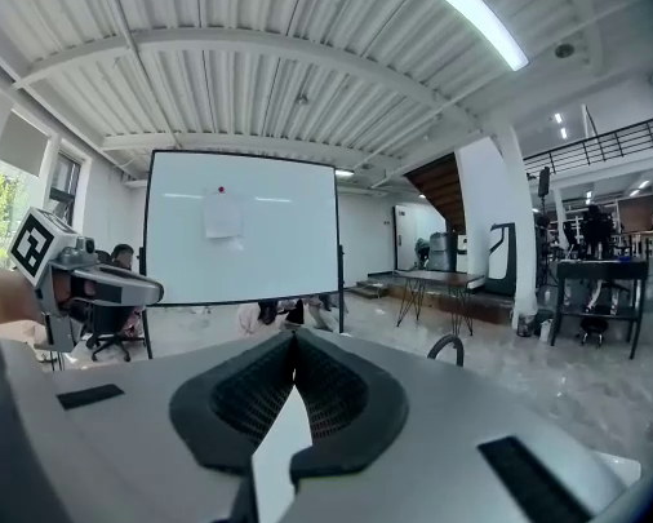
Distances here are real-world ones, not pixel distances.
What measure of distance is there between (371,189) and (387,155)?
1.245m

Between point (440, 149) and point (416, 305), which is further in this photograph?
point (416, 305)

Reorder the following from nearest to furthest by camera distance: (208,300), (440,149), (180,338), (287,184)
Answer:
(208,300)
(287,184)
(180,338)
(440,149)

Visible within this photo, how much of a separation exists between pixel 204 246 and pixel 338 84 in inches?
85.98

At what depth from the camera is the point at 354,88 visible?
1.746 m

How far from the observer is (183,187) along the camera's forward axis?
2.856 ft

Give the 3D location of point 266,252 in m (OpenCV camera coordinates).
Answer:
(-0.354, -0.049, 1.127)

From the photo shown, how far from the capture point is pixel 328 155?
3221mm

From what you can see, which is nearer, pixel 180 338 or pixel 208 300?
pixel 208 300

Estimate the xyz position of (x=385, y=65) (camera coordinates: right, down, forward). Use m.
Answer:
(0.677, -1.924, 1.389)

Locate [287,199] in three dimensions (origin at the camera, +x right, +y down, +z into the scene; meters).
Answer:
(-0.244, -0.388, 1.171)

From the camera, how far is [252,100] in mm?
1756

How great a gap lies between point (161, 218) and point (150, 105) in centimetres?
214.0

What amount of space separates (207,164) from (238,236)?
0.475 m

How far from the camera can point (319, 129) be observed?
2.593 meters

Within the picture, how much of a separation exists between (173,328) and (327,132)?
3784 mm

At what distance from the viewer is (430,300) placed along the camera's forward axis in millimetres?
3427

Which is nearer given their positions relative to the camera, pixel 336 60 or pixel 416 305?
pixel 336 60

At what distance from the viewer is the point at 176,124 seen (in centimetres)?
186.1

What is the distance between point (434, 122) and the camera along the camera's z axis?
2389 millimetres

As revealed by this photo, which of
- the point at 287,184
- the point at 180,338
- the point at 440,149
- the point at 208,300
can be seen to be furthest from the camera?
the point at 440,149

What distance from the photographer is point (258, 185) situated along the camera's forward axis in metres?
1.077

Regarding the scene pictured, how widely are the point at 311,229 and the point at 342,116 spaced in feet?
6.865
